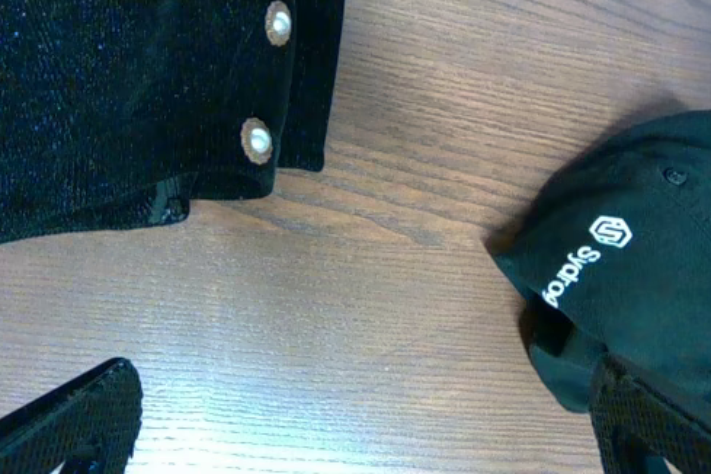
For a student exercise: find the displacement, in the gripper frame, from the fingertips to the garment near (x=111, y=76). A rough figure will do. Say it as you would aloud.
Left: thirteen centimetres, then up: three centimetres, then forward: eighteen centimetres.

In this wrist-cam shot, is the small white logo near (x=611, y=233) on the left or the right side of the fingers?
Right.

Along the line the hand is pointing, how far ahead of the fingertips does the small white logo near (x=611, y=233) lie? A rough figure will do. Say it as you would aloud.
Eighteen centimetres.

